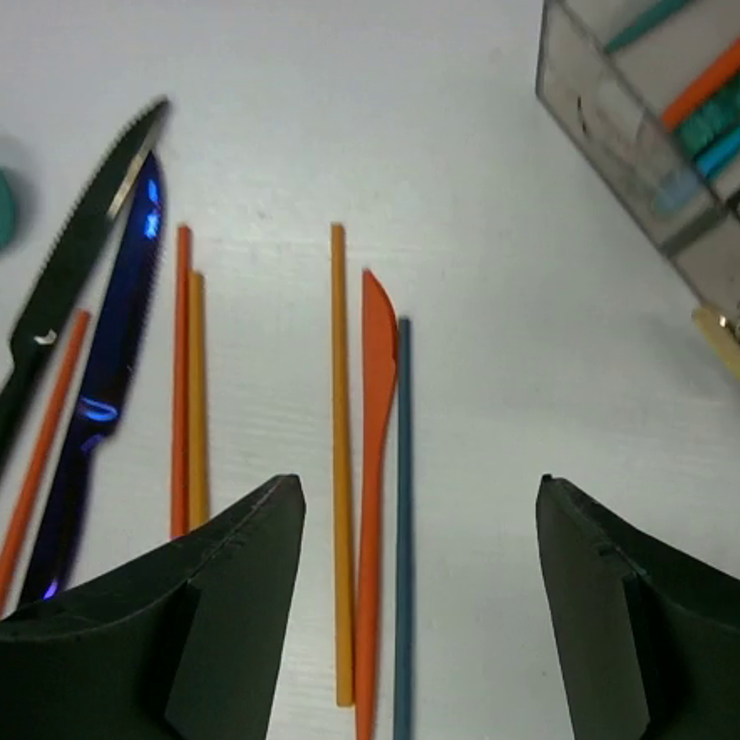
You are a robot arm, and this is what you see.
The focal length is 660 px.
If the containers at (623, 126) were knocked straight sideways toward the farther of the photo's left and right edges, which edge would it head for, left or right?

left

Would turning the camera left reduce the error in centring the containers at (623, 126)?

no

